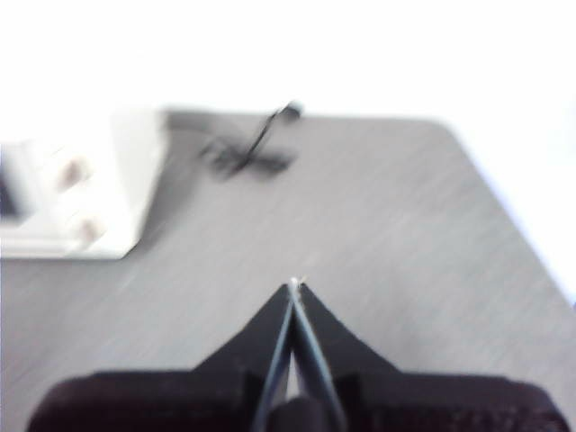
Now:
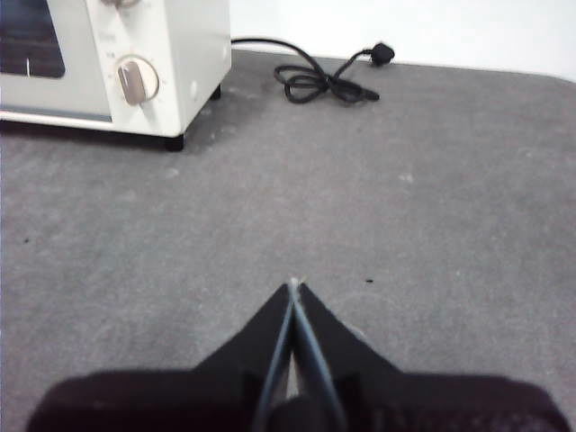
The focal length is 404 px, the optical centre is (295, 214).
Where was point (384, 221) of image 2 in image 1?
hidden
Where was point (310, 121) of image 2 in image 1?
[234, 204]
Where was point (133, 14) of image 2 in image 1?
[81, 189]
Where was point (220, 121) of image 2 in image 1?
[156, 215]
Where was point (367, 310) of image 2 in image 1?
hidden
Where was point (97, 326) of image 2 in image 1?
out of view
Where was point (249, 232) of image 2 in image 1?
[195, 342]
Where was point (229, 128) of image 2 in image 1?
[165, 222]
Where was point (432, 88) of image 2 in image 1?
[336, 147]
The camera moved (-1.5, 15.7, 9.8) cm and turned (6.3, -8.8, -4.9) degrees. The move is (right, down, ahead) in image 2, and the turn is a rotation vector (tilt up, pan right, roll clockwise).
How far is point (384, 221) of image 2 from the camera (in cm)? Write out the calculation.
In image 1: hidden, so can't triangulate
Depth by eye ≈ 33.8 cm
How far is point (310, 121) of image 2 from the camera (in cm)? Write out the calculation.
In image 1: (234, 204)
Lens distortion: small
With the camera's turn undone = (234, 204) rotated by (-6.3, 8.8, 4.9) degrees = (296, 246)
Shift in y = 246 − 121 = 125 px
Pixels from centre = 246 − 214 = 32 px
Depth = (focal length × move down − pixels from centre × move ahead) / shift = (404 × 15.7 − 32 × 9.8) / 125 = (6342.8 − 313.6) / 125 = 6029.2 / 125 = 48.2 cm
